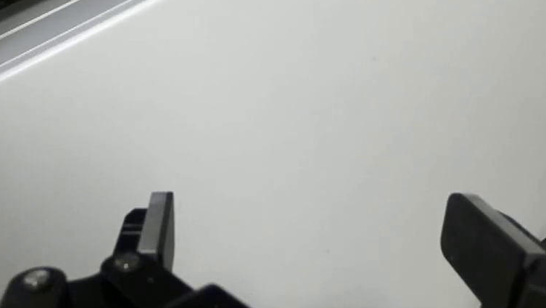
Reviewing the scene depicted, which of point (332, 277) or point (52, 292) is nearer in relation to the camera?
point (52, 292)

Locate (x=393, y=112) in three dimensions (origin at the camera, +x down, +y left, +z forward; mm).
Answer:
(-33, -94, 409)

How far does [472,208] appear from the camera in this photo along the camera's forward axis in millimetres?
155

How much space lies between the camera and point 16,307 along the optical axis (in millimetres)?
93

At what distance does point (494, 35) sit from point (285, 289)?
270 millimetres

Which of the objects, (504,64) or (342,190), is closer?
(342,190)

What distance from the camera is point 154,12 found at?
0.968 ft

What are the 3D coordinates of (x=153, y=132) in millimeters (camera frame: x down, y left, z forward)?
(-14, 79, 319)

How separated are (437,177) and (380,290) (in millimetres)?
115

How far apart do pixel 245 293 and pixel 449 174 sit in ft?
0.684

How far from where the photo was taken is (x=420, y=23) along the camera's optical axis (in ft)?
1.287

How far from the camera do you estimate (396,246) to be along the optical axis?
0.464 meters

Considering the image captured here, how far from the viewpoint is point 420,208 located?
1.513 ft

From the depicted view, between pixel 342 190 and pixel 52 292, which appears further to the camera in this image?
pixel 342 190

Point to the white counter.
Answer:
(289, 106)

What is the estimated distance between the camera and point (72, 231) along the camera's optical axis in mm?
314

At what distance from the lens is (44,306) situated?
3.69 inches

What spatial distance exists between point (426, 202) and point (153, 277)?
390 millimetres
